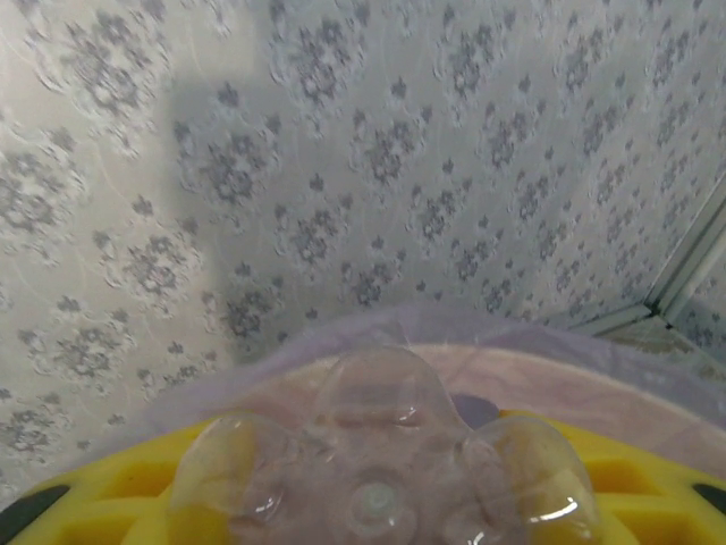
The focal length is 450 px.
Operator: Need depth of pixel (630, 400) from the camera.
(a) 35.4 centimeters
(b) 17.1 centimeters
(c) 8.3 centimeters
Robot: b
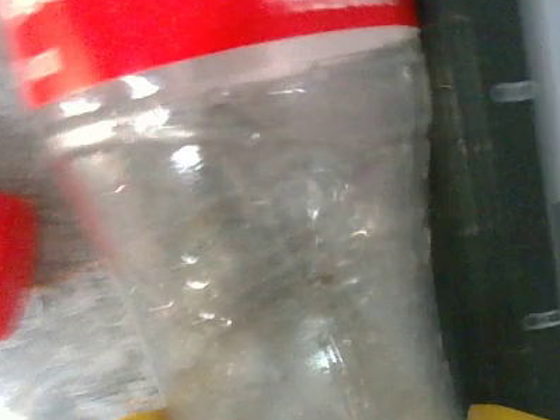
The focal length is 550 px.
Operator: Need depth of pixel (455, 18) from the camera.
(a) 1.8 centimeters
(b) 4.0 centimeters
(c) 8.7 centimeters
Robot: c
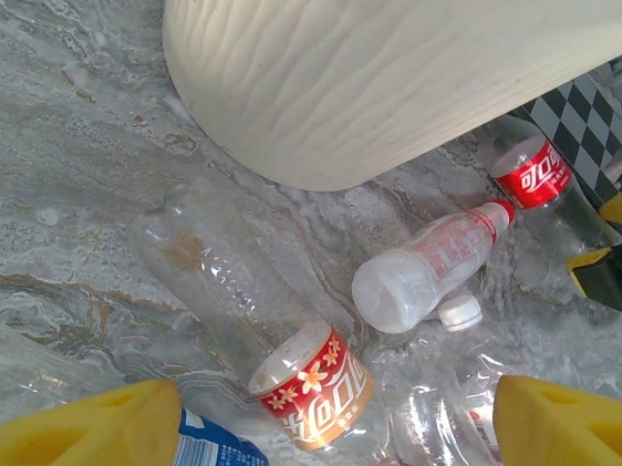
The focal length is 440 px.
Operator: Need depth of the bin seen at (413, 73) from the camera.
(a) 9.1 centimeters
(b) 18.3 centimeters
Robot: b
